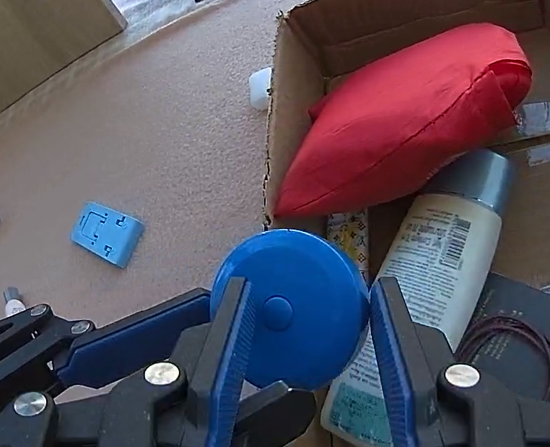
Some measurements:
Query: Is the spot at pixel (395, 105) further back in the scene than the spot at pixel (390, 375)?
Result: Yes.
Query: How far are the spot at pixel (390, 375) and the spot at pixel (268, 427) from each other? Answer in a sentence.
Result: Measured point to point, the spot at pixel (390, 375) and the spot at pixel (268, 427) are 30 millimeters apart.
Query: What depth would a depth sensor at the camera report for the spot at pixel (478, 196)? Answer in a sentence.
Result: The distance between the lens and the spot at pixel (478, 196) is 175 millimeters.
